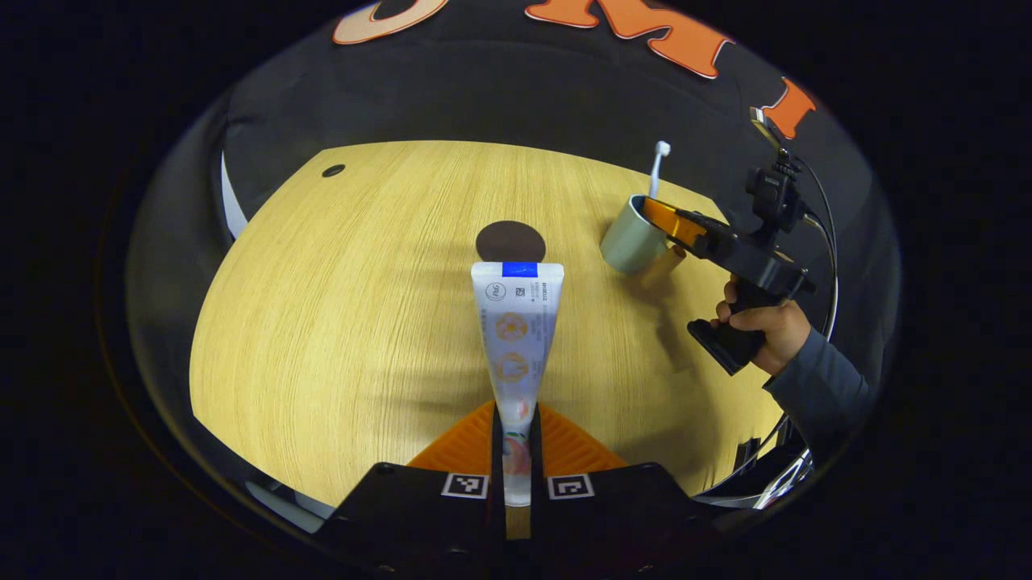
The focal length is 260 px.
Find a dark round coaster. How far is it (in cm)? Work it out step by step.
Location: (509, 241)
Endpoints: (475, 241), (544, 241)
Apparent size = 544 - 475 = 69 px
True size ~ 8.5 cm
Distance from the camera = focal length * true size / apparent size = 260 * 8.5 / 69 = 32.0 cm
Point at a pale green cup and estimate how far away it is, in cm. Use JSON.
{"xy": [634, 241], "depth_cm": 27.2}
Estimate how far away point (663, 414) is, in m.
0.23
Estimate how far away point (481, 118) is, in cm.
35.8
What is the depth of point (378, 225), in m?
0.30
